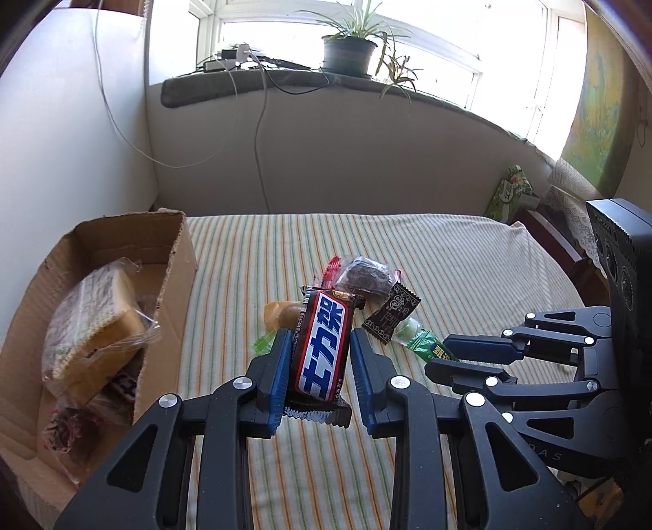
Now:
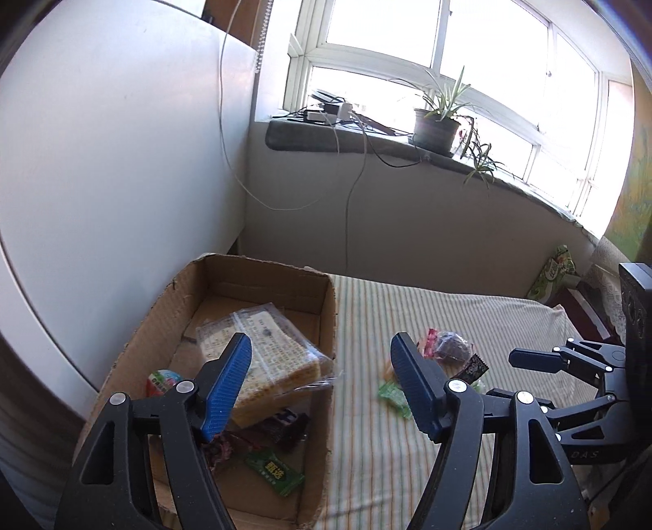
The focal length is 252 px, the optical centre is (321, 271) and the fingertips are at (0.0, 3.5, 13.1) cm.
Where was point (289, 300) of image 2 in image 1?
[158, 252]
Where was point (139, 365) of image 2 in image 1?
[25, 353]
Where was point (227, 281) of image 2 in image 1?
[102, 248]
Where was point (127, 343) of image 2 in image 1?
[9, 331]
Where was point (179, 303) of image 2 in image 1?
[56, 281]
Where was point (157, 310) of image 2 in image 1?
[32, 293]
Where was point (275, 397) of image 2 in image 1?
[86, 362]
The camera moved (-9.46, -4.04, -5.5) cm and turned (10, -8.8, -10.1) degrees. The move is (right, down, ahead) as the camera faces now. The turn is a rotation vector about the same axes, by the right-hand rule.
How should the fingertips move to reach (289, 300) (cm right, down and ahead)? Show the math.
Same point in image 1: (158, 252)
Lens distortion: too large to triangulate
Depth by eye ≈ 30.3 cm
Right of the camera = (x - centre x) · depth / focal length = (289 - 321) · 30.3 / 252 = -3.8 cm
Down from the camera = (y - centre y) · depth / focal length = (300 - 271) · 30.3 / 252 = 3.5 cm
Offset = (right, down, depth) - fingertips = (-3.8, 3.5, 30.3) - (0.0, 3.5, 13.1) = (-3.8, 0.0, 17.2) cm
Between the fingers? no
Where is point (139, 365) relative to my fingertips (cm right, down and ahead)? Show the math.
Same point in image 1: (25, 353)
Lens distortion: too large to triangulate
Depth by eye ≈ 16.8 cm
Right of the camera ≈ -16.0 cm
Down from the camera ≈ 8.4 cm
Offset = (right, down, depth) - fingertips = (-16.0, 8.4, 16.8) - (0.0, 3.5, 13.1) = (-16.0, 4.9, 3.7) cm
Between the fingers? no
